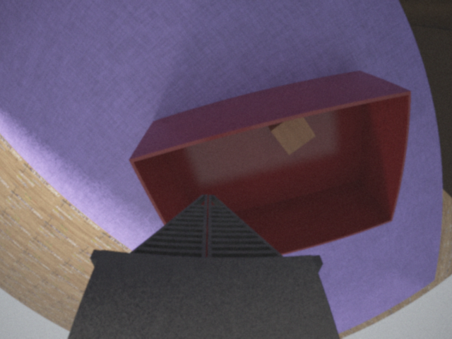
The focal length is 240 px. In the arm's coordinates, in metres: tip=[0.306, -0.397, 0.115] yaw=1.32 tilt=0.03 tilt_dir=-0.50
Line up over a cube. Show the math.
Cube: at (292, 133)
Going straight down, the gripper lands at: (210, 122)
Error right in the image ≈ 0.080 m
Error up in the image ≈ 0.005 m (measured in the arm's xy plane; from this camera angle, the point appears below the landing spot)
Image right, in the arm's axes = (cos(yaw), sin(yaw)) = (cos(1.32), sin(1.32)) = (0.248, 0.969)
Image up, in the arm's axes = (-sin(yaw), cos(yaw)) = (-0.969, 0.248)
Move = error right * image right + error up * image up = 0.080 * (0.248, 0.969) + 0.005 * (-0.969, 0.248) = (0.015, 0.079) m
Goal = tip + move = (0.306, -0.397) + (0.015, 0.079) = (0.321, -0.318) m
Length of the move = sqrt(0.015^2 + 0.079^2) = 0.080 m
Already lined up (within 0.02 m)? 0.080 >= 0.02, so no
